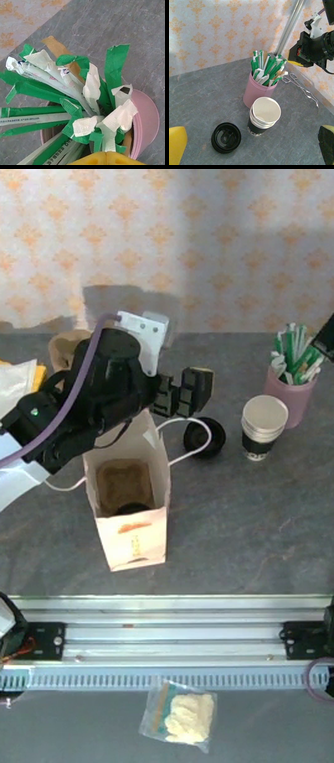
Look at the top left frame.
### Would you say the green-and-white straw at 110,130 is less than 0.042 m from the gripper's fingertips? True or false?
true

